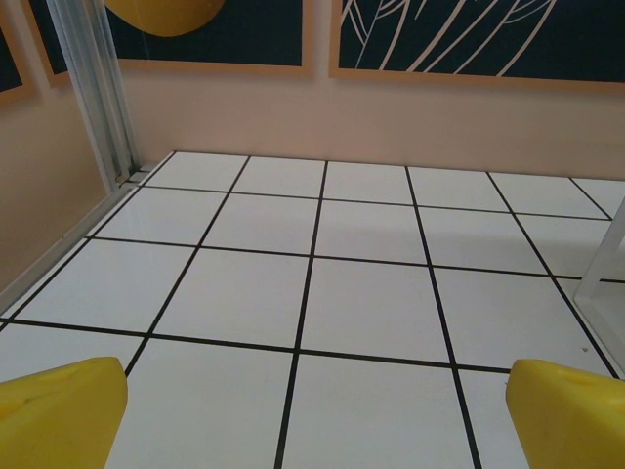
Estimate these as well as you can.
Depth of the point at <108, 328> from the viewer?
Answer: Around 25.9 centimetres.
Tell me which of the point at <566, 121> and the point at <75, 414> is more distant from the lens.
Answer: The point at <566, 121>, by depth.
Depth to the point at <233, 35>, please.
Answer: Depth: 42.3 centimetres.
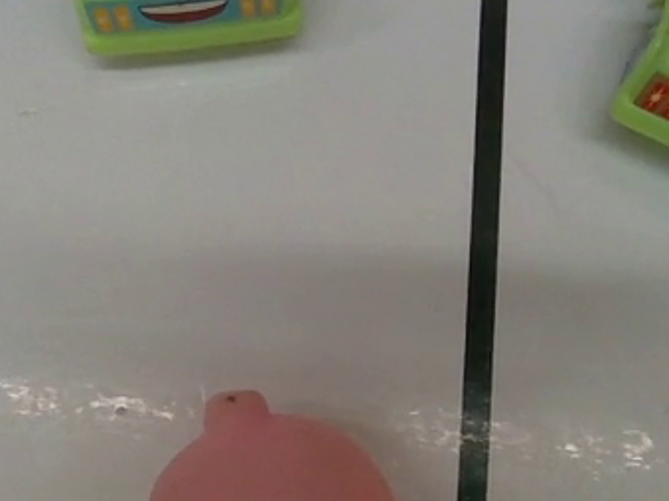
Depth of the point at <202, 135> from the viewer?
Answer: Around 11.2 centimetres.
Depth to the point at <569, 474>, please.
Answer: Depth: 10.4 centimetres.
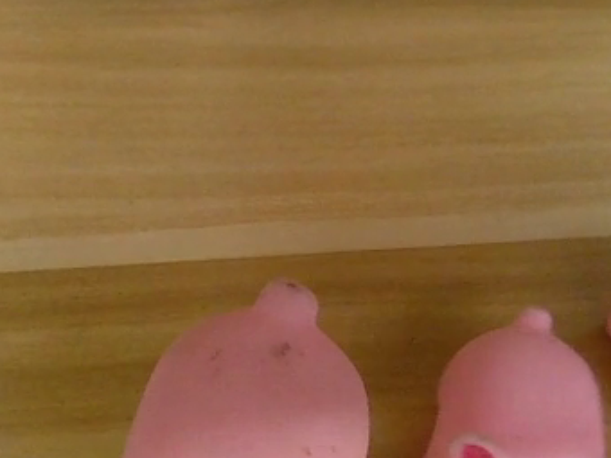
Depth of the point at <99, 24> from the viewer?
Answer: Around 20.9 centimetres.
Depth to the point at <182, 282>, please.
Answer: Depth: 16.0 centimetres.
